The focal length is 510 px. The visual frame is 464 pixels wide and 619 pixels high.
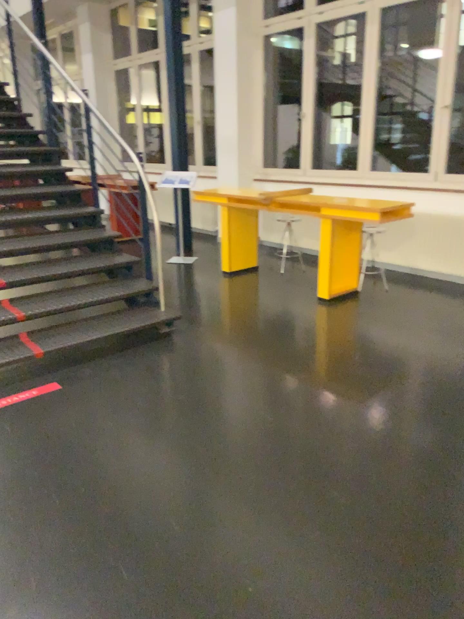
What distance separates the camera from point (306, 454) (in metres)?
2.38

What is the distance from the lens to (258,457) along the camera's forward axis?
238 cm

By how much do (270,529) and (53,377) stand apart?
1854mm

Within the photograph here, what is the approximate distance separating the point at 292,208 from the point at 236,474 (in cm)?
296

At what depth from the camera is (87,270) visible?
4066mm

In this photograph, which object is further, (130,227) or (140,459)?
(130,227)

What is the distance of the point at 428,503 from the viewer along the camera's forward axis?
2061mm

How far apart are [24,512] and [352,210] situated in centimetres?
330

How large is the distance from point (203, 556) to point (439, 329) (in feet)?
8.90

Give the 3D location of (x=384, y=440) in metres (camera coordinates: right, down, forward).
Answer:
(0.75, 0.67, 2.48)

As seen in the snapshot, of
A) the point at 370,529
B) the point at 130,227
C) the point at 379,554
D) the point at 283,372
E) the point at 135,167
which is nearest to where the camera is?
the point at 379,554

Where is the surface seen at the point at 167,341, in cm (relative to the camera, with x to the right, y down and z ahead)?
(-48, 28, 379)

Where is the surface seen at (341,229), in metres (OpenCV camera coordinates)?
(0.99, -0.66, 4.59)

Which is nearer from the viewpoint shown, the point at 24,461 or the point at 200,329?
the point at 24,461

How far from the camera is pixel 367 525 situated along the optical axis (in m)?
1.95

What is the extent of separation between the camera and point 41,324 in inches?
140

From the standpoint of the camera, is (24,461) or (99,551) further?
(24,461)

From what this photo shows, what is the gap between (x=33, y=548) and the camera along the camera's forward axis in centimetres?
187

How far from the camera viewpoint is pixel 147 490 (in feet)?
7.11

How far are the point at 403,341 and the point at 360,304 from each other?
839 mm

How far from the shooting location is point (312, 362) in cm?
335

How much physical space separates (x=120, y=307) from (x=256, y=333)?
109 cm

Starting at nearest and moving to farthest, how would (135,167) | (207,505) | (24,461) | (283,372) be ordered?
(207,505) < (24,461) < (283,372) < (135,167)
